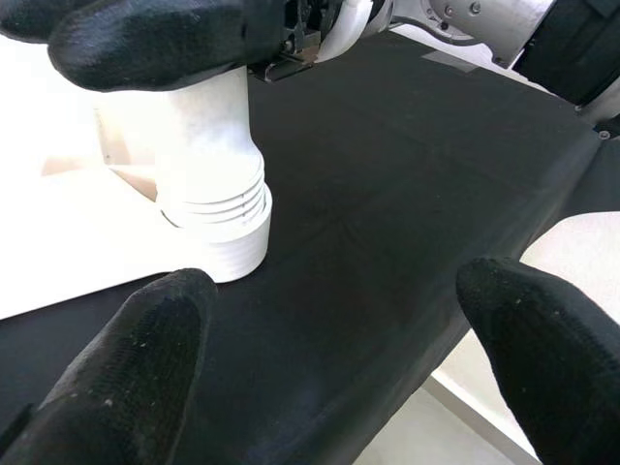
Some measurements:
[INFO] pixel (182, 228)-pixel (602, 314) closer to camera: Pixel (602, 314)
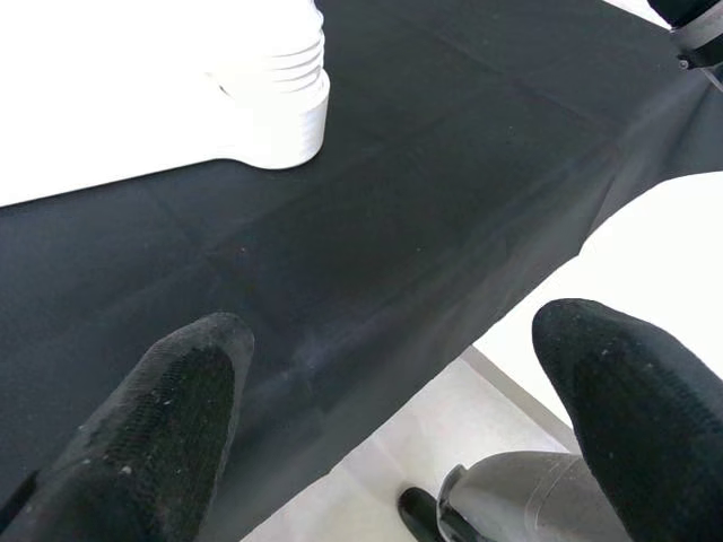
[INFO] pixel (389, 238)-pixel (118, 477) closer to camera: Pixel (118, 477)
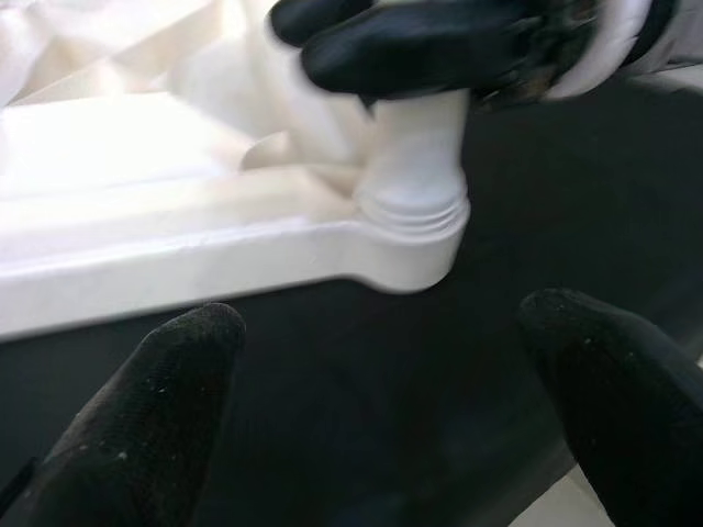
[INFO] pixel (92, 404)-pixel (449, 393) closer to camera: Pixel (92, 404)
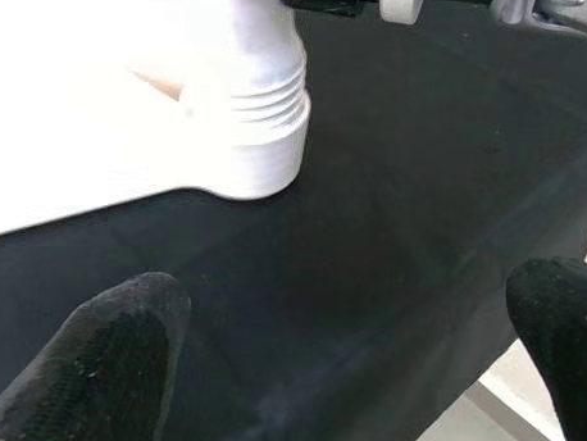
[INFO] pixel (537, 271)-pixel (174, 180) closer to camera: Pixel (537, 271)
